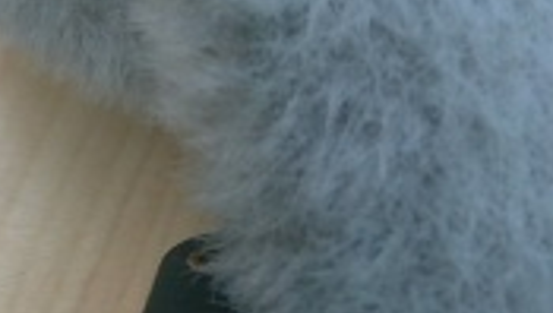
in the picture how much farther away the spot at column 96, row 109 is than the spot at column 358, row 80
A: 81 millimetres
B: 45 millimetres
A
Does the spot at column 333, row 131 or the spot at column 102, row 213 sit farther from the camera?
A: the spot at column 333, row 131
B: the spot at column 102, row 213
B
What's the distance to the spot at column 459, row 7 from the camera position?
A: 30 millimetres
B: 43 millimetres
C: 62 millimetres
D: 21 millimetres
C
